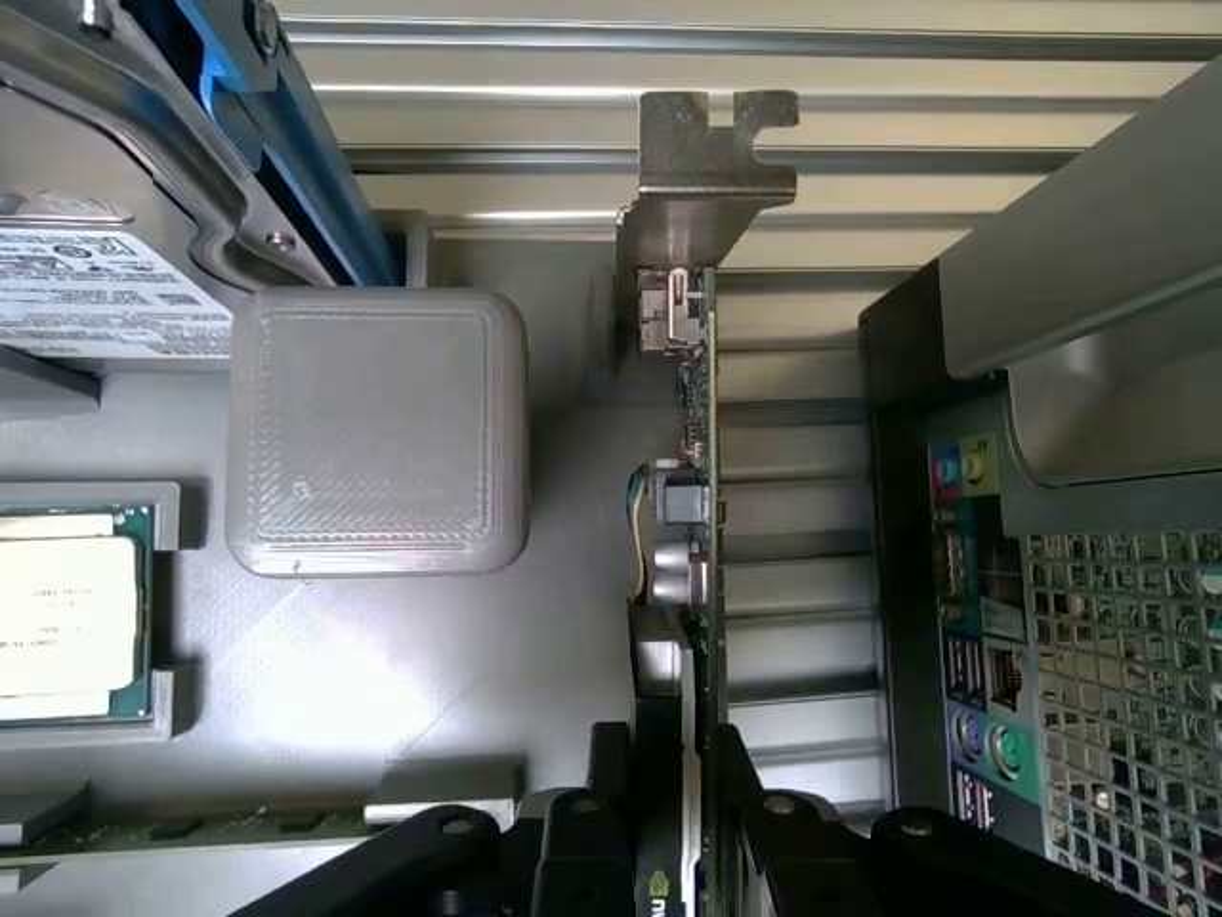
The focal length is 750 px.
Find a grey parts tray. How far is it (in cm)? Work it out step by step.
Pixel: (379, 438)
Opposite edges: (231, 432), (526, 432)
Span in the image = 526 − 231 = 295 px
Actual span ≈ 2.7 cm
Distance from the camera = focal length × actual span ÷ span in the image = 750 × 2.7 ÷ 295 = 6.9 cm
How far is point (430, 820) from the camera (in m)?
0.102
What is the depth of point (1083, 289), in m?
0.129
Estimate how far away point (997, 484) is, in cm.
17.7
